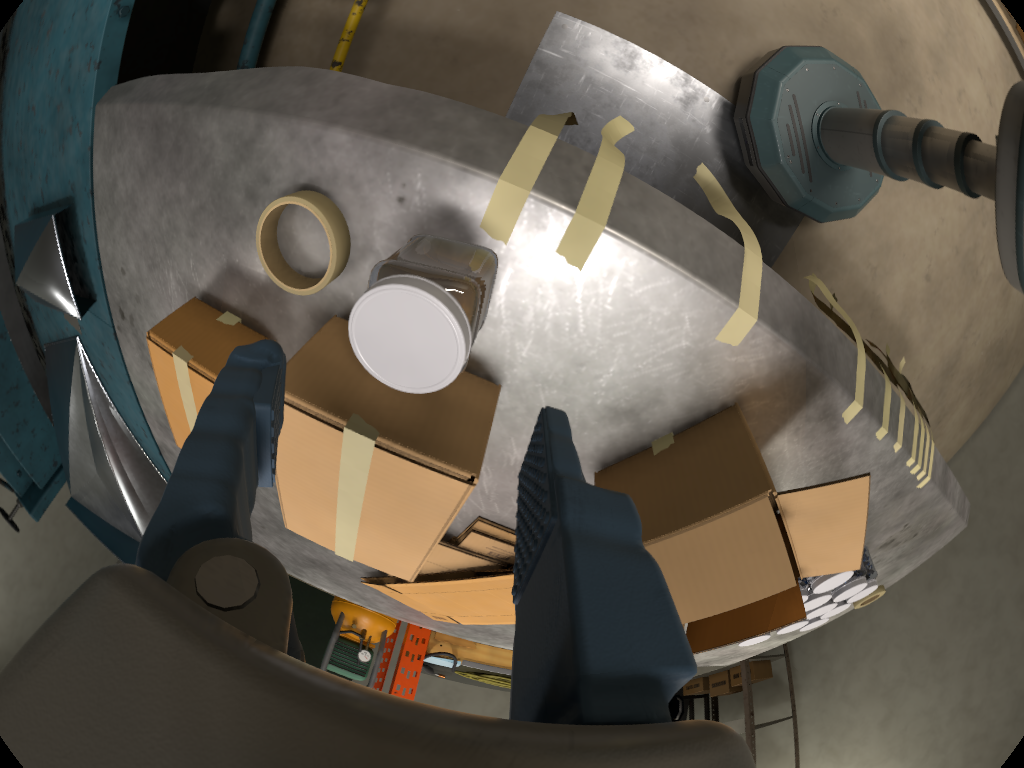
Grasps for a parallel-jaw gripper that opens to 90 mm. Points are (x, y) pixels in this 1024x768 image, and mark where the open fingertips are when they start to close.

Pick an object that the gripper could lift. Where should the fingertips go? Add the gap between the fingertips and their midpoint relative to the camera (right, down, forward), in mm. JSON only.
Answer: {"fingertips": [[300, 165], [310, 228]], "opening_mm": 56, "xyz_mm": [-170, -154, 249]}

